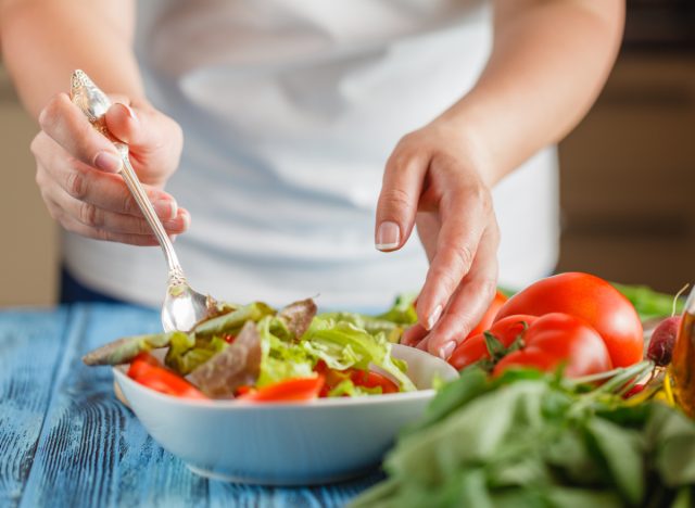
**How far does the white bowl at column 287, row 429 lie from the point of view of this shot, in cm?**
78.4

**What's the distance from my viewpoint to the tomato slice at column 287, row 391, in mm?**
796

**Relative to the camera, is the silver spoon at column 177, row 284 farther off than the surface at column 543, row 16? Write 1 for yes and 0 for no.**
0

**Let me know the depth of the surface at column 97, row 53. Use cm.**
117.7

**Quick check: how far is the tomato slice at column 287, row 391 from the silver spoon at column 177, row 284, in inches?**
9.3

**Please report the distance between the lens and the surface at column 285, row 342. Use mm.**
876

